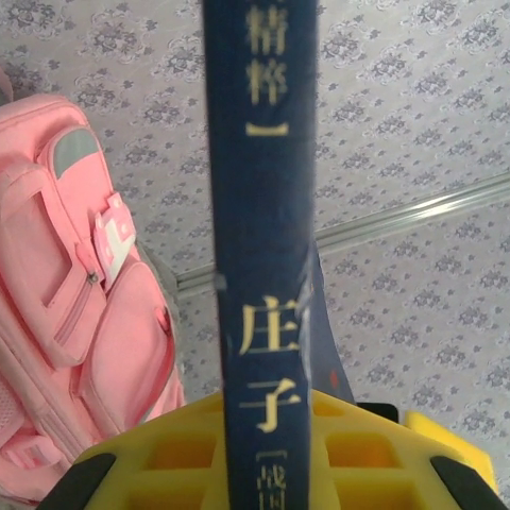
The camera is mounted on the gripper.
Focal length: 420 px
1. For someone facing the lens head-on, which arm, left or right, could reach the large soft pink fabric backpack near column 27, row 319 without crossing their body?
Right.
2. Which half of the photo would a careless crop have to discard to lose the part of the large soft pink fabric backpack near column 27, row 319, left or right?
Left.
